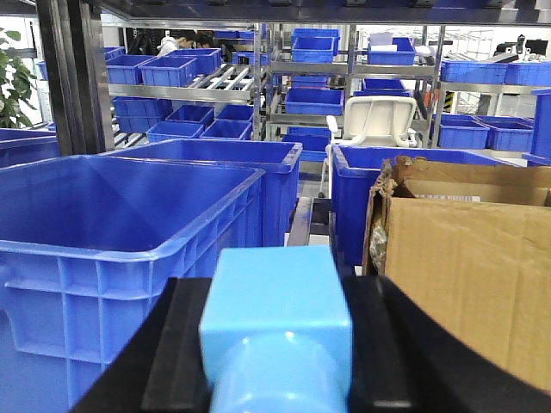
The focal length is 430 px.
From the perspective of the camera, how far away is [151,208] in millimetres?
703

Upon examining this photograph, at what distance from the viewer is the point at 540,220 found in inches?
13.89

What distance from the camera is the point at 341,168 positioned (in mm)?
708

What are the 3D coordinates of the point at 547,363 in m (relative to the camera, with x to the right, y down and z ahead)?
(0.234, 0.147, 0.367)

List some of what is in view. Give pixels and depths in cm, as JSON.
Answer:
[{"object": "light blue block", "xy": [275, 302], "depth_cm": 9.0}, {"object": "large empty blue bin", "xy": [112, 215], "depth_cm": 71.3}, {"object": "cardboard box", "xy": [465, 275], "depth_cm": 37.2}]

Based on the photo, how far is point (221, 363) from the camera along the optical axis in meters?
0.082

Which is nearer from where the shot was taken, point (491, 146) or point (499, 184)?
point (499, 184)

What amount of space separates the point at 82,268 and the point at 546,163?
3.234 ft

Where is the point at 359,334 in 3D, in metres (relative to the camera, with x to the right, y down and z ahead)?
(0.018, 0.030, 0.089)

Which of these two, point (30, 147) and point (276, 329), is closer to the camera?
point (276, 329)

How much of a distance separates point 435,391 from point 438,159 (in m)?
1.026

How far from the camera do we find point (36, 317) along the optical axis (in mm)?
317

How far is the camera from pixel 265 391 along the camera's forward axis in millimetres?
73

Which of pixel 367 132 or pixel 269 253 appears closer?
pixel 269 253

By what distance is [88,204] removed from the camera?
2.321ft

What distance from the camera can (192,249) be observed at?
343mm

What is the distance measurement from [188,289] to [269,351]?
0.098 ft

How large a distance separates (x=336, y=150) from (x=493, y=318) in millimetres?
589
